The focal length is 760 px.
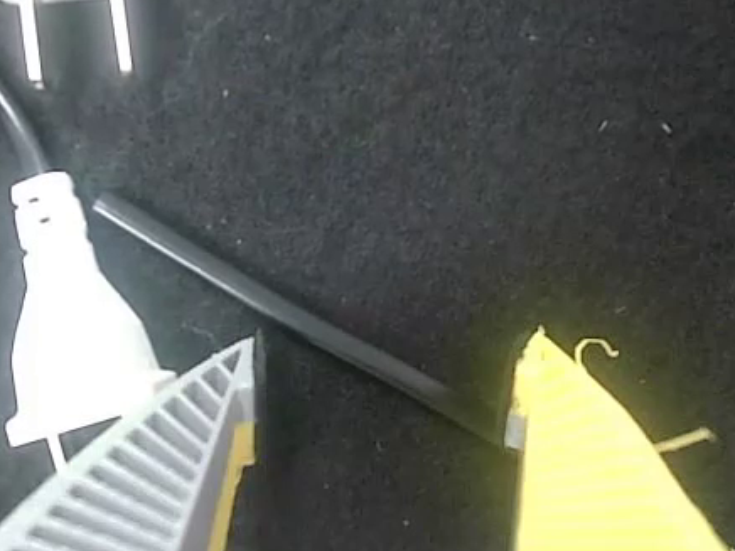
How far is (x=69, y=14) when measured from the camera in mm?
117

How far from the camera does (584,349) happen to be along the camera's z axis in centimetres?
13.0

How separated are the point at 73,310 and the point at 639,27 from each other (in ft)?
0.331

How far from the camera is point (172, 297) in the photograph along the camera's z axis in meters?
0.123

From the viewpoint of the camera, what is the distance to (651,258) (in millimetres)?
130

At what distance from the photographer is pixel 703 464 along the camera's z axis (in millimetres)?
133

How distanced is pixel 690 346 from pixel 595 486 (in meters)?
0.047

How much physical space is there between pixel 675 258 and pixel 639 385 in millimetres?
22

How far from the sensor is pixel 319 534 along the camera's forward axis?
0.419 ft

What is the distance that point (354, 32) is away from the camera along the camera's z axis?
4.84 inches

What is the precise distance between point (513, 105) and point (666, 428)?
0.198ft

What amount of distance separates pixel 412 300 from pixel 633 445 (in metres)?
0.041

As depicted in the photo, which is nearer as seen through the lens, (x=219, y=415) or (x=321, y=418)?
(x=219, y=415)

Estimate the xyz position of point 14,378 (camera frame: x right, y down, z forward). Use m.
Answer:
(-0.055, 0.016, 0.119)

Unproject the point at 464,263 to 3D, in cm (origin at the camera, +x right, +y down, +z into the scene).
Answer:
(1.6, -0.2, 12.7)

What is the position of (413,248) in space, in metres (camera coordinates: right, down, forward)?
(0.008, -0.004, 0.126)

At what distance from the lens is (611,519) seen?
3.60 inches

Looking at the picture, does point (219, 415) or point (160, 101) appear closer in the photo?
point (219, 415)

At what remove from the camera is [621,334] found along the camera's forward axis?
0.429ft
